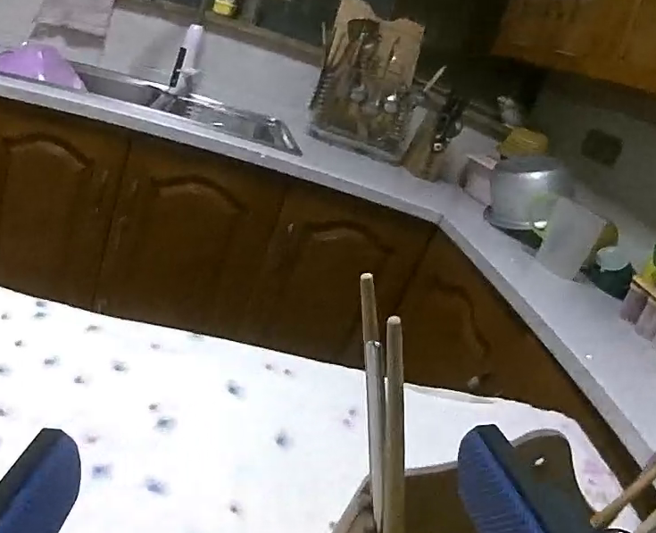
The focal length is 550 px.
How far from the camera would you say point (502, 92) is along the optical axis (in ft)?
6.160

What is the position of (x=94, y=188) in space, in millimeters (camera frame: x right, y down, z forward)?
(-498, -171, 1102)

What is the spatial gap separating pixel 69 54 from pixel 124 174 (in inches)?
25.28

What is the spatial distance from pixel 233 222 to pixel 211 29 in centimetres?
68.7

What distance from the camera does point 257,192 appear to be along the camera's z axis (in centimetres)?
117.7

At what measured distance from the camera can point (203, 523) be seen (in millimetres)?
320

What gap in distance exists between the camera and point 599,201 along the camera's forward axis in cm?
149.5

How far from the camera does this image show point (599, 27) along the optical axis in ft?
3.995

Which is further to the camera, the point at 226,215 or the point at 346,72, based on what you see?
the point at 346,72

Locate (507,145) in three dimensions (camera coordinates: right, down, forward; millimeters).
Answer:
(564, -374, 1634)

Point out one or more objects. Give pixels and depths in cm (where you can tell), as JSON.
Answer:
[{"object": "sink", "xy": [200, 109]}, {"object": "pale countertop", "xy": [379, 179], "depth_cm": 134.1}, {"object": "thin metal utensil", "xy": [374, 428], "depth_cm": 17.6}, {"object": "dish rack", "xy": [369, 90], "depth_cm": 149.1}]

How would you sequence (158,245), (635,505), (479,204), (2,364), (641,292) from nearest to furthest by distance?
(2,364)
(635,505)
(641,292)
(158,245)
(479,204)

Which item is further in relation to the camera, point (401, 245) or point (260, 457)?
point (401, 245)

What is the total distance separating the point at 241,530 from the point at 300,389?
0.168 m

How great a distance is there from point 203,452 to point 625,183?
145.2 cm

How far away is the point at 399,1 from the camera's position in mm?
1707

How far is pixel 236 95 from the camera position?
1.583 meters

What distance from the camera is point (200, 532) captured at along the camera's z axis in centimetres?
31.4
